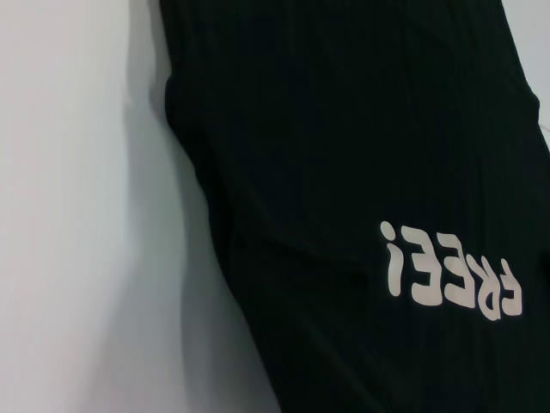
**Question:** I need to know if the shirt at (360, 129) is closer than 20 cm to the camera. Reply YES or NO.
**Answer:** NO

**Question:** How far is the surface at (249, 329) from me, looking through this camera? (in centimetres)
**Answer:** It's roughly 24.0 cm from the lens.

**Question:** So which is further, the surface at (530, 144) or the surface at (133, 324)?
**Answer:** The more distant is the surface at (530, 144).

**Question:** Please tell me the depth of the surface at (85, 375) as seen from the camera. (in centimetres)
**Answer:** I'd say 18.6 cm.

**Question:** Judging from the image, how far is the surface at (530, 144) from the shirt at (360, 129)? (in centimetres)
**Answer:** approx 30.4 cm

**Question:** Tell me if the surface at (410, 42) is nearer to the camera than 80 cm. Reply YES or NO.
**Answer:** YES

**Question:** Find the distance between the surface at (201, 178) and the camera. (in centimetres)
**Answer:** It's about 25.3 cm away.

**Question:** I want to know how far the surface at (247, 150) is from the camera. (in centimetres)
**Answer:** The camera is 27.4 cm from the surface at (247, 150).

